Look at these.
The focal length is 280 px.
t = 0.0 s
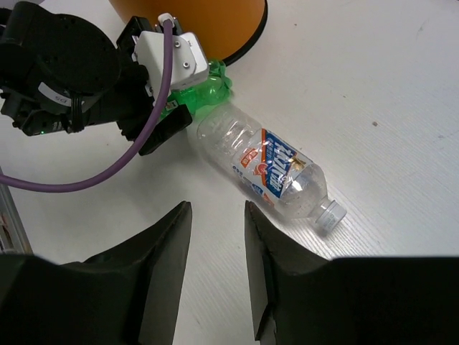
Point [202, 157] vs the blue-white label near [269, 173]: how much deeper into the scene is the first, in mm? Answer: around 100 millimeters
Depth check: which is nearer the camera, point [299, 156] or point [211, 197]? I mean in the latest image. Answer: point [299, 156]
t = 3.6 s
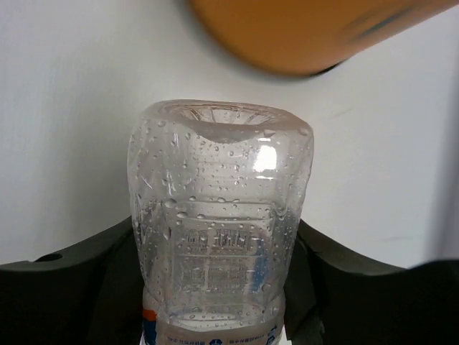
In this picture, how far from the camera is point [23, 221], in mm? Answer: around 251 millimeters
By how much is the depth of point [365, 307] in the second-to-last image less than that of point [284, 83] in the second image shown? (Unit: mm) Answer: 273 millimeters
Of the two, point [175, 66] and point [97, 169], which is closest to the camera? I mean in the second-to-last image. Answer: point [175, 66]
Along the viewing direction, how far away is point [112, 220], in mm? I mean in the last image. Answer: around 271 millimeters
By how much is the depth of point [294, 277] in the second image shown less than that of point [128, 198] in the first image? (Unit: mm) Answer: 298 millimeters
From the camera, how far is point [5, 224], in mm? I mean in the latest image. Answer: around 248 millimeters
